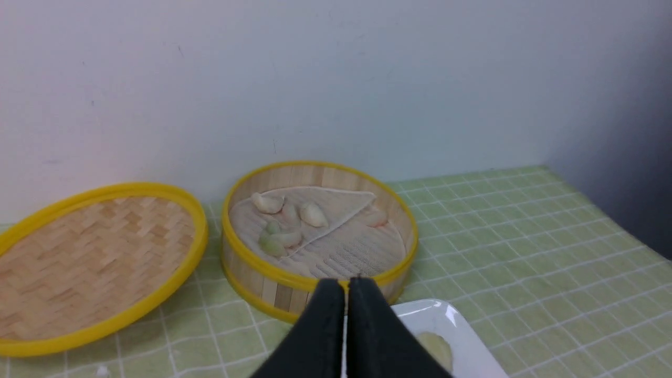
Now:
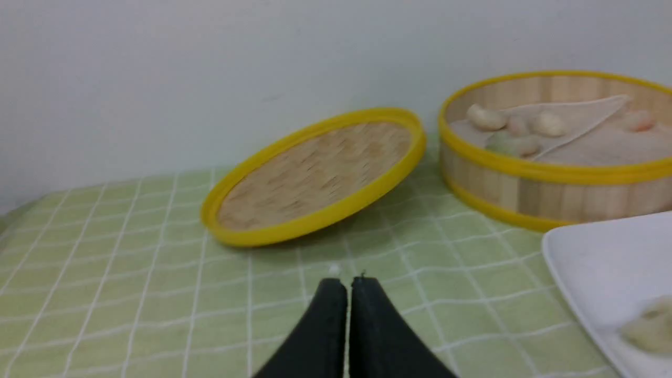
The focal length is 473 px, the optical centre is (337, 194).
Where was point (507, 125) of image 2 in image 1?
[282, 210]
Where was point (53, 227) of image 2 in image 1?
out of view
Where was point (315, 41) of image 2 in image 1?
[102, 116]
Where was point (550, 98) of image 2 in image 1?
[320, 182]
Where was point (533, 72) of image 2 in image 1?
[308, 161]
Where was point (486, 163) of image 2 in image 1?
[252, 267]
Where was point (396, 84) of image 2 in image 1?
[186, 159]
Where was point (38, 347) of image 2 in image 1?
out of view
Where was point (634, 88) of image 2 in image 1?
[379, 190]
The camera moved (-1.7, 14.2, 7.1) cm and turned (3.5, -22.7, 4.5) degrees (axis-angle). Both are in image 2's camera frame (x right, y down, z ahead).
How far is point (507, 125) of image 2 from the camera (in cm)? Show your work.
Match in image 1: (282, 210)
Lens distortion: small
Without the rotation = (282, 210) rotated by (-3.5, 22.7, -4.5) degrees = (476, 237)
Shift in y = 237 - 125 = 112 px
Pixels from centre = 237 - 194 = 43 px
Depth = (focal length * move down - pixels from centre * move ahead) / shift = (473 * 14.2 - 43 * 7.1) / 112 = (6716.6 - 305.3) / 112 = 6411.3 / 112 = 57.2 cm
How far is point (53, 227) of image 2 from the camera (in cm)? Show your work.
Match in image 1: out of view, so can't triangulate
Depth by eye ~ 55.1 cm
